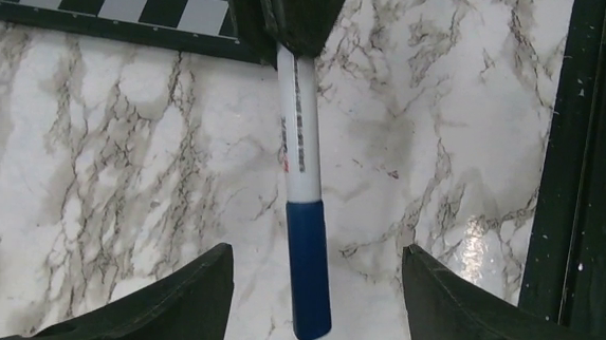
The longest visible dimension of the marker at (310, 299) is 79 millimetres.
